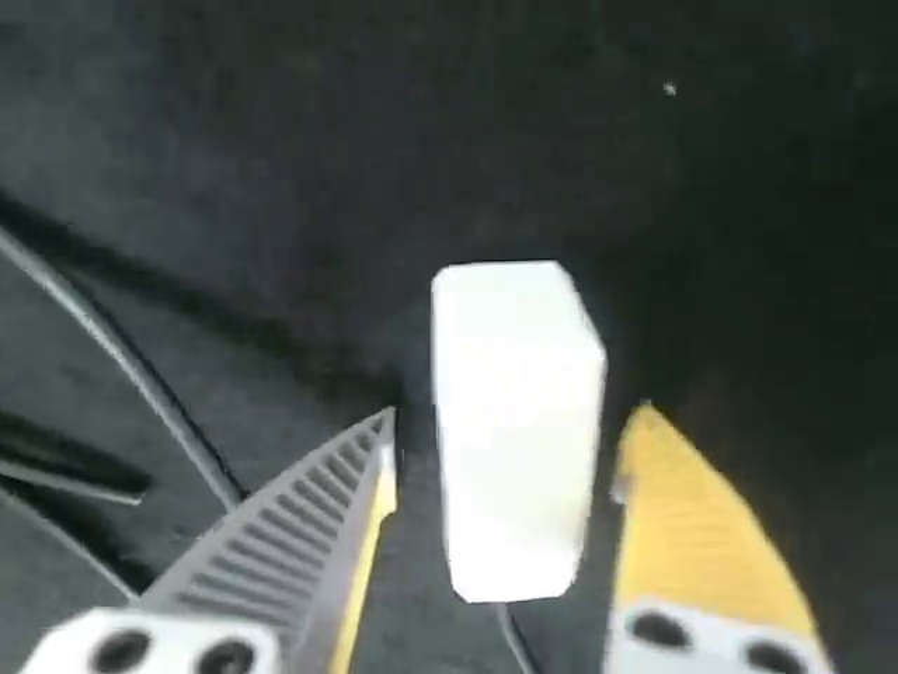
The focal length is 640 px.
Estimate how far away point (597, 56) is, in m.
0.095
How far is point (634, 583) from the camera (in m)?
0.082
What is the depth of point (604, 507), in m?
0.132
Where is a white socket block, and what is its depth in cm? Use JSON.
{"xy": [517, 393], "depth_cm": 9.2}
